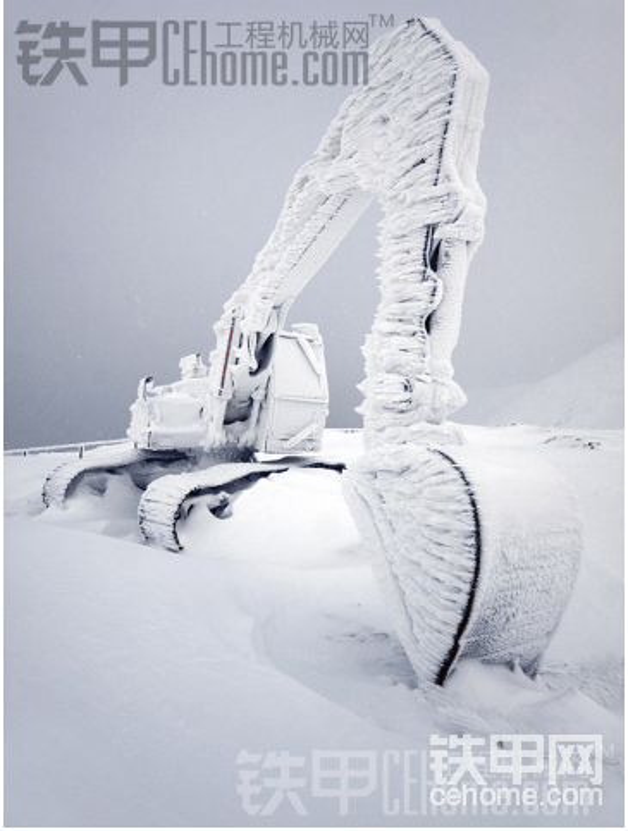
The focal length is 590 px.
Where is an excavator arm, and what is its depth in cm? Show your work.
Location: (418, 233)
Edges: (250, 432), (446, 33)
Apparent span = sqrt((446 - 250)**2 + (432 - 33)**2) = 445 px
True span ~ 363.8 cm
Depth = focal length * true span / apparent span = 590 * 363.8 / 445 = 482.3 cm
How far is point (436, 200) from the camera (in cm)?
468.8
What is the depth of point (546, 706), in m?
3.55
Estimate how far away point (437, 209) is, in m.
4.66
